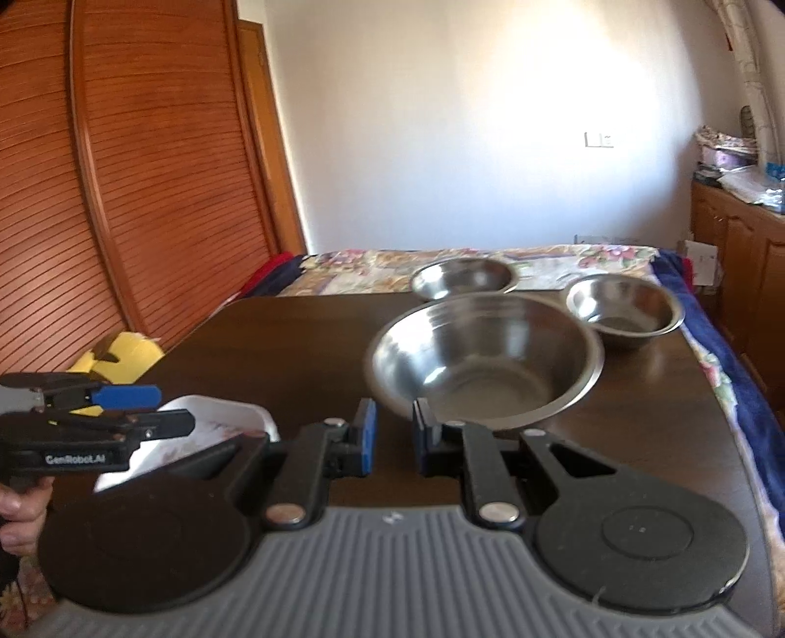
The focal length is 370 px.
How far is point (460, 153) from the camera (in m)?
1.894
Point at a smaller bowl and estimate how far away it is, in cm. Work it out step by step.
Location: (459, 275)
Edge pixels: (410, 283), (515, 271)
Span in pixels = √((515 - 410)² + (283 - 271)²) = 106 px
Actual span ≈ 12.6 cm
Depth = focal length × actual span / span in pixels = 370 × 12.6 / 106 = 44.0 cm
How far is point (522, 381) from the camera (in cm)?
30.5
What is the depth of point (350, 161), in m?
2.126
